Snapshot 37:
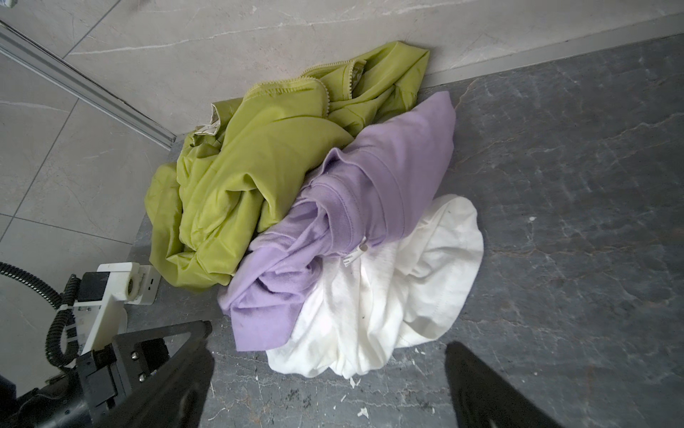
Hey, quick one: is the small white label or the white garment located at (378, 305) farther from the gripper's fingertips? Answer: the white garment
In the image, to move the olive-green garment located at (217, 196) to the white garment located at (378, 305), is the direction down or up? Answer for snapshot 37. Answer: down
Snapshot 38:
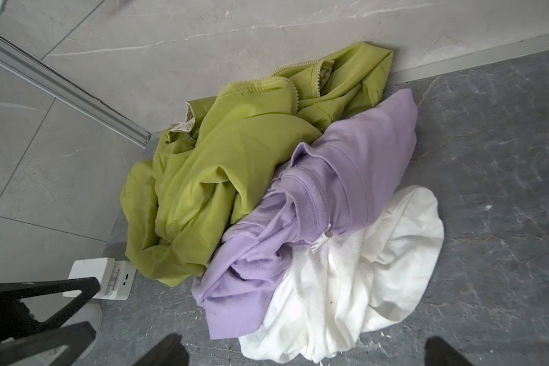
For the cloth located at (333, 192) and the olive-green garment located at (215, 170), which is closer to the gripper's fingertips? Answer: the cloth
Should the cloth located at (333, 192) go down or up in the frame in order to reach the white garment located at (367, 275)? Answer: down
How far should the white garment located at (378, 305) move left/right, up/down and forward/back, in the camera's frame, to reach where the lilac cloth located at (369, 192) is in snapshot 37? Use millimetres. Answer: left 11 mm, up 90 mm, back 15 mm
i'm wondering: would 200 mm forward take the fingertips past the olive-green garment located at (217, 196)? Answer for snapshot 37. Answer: yes
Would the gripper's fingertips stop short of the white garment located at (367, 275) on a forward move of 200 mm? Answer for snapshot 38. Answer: no
